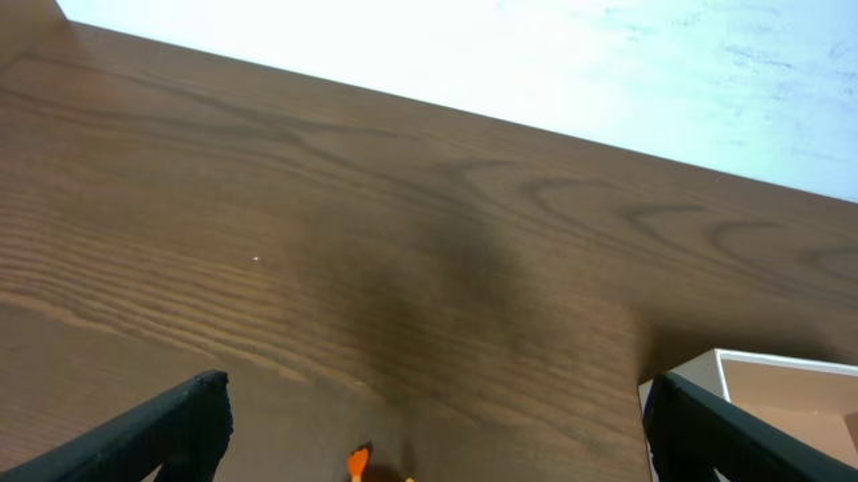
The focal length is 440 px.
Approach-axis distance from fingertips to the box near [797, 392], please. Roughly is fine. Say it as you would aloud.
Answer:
seven inches
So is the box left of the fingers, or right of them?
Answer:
right
